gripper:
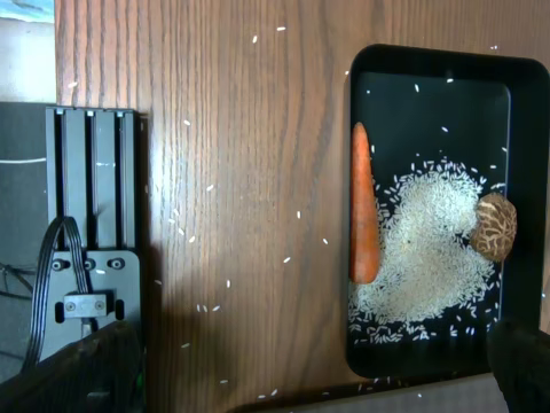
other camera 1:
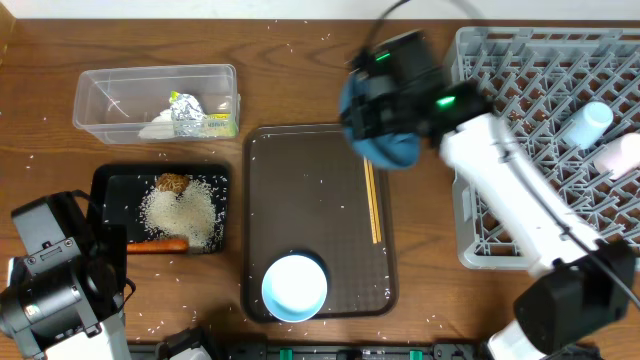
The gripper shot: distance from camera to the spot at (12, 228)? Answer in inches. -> Around 12.6 inches.
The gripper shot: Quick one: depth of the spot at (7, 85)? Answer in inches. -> Roughly 12.0 inches from the viewpoint.
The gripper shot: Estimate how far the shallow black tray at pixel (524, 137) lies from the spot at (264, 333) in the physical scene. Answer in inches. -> Around 11.7 inches, point to point.
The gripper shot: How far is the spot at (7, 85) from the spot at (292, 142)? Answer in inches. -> Around 8.8 inches, point to point.
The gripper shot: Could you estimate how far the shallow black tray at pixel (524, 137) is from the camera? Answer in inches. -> I'd say 12.7 inches.
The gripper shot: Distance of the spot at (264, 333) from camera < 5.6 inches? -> No
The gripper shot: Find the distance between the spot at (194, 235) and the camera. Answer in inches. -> Estimated at 12.5 inches.
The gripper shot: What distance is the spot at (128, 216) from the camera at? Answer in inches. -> The camera is 11.4 inches from the spot at (128, 216).
